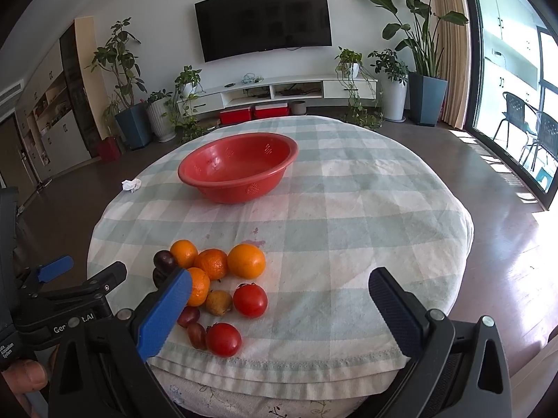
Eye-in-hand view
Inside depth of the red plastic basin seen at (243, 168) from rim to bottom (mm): 61
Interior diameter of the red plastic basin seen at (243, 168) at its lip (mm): 182
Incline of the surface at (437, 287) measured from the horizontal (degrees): 0
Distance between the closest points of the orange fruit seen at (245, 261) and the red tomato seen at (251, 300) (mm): 17
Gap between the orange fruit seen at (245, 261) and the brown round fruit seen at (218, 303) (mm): 23
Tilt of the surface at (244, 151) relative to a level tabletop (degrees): 62
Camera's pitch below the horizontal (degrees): 40
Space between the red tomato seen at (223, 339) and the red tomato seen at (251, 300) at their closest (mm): 17
